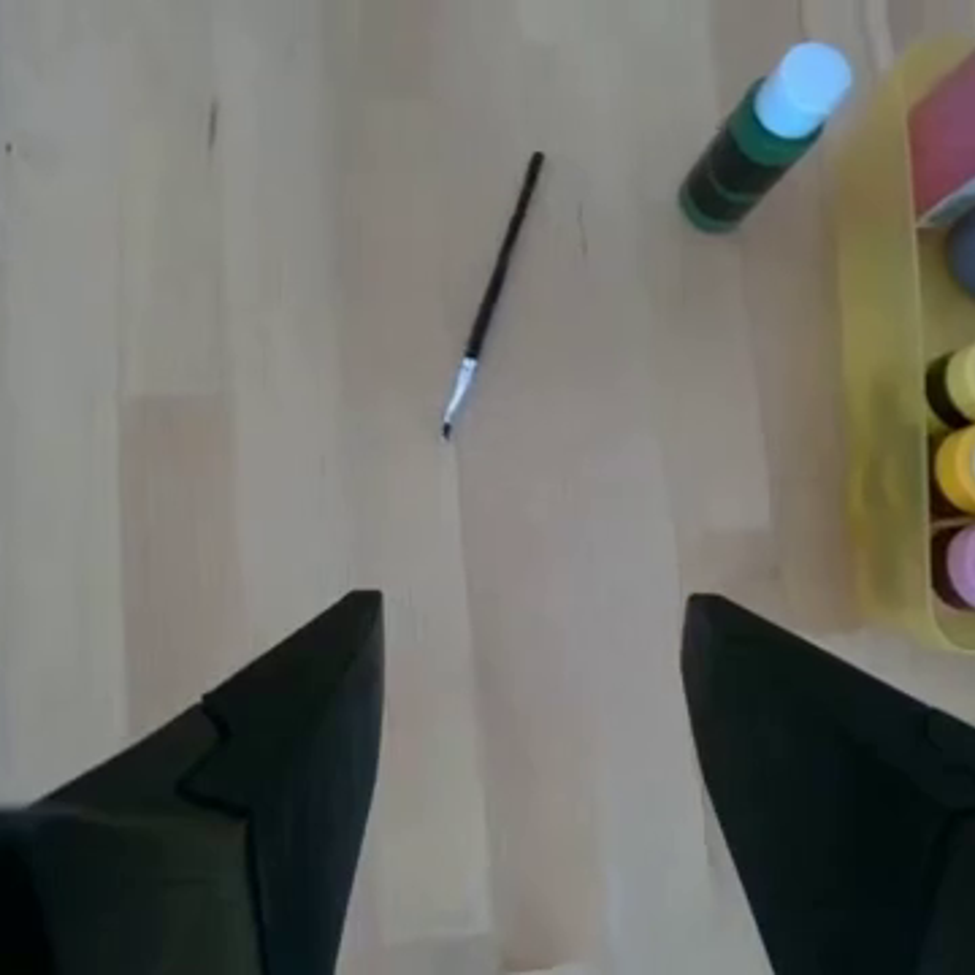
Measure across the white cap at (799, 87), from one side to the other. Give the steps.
Actual span ≈ 2.5 cm
Opposite edges: (776, 69), (831, 113)
Span in the image = sqrt((831 - 776)^2 + (113 - 69)^2) = 70 px
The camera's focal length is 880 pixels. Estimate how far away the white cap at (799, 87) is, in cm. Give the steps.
Depth = focal length * actual span / span in the image = 880 * 2.5 / 70 = 31.4 cm
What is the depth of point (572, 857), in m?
0.362
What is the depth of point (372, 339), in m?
0.386
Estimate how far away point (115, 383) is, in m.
0.371
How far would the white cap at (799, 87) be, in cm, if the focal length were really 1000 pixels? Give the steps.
Depth = focal length * actual span / span in the image = 1000 * 2.5 / 70 = 35.7 cm
